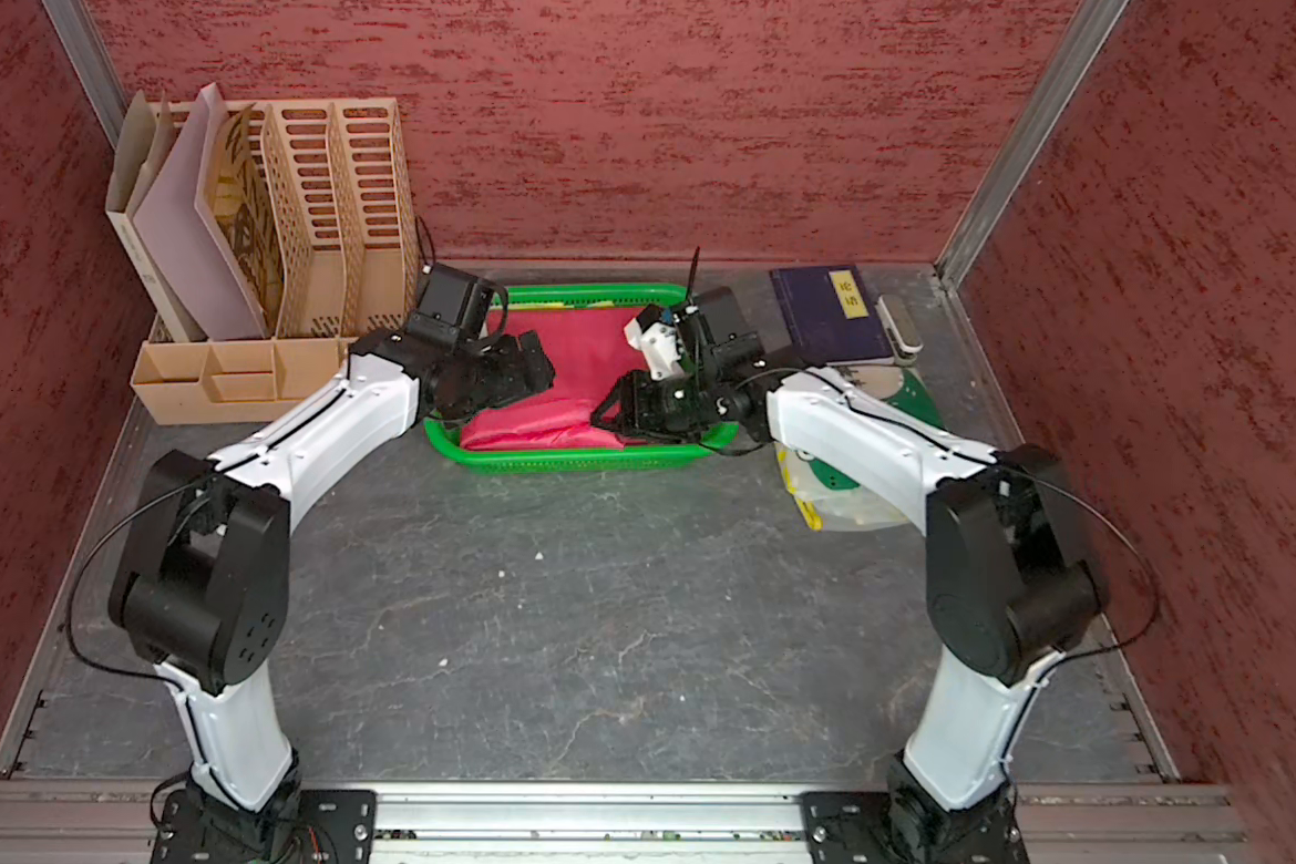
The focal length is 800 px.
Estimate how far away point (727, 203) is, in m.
1.184
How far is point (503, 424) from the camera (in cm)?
95.4
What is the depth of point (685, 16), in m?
0.954
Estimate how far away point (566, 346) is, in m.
0.986
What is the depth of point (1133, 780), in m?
0.800
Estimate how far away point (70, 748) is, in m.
0.800
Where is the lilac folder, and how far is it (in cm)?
(205, 291), 98.8 cm
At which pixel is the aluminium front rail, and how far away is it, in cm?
(1188, 837), 76.9 cm
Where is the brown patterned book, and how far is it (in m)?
(240, 198), 1.027 m
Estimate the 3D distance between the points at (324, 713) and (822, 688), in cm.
52.2
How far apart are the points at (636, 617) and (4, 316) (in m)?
0.750
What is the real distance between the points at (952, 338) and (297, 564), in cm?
96.1
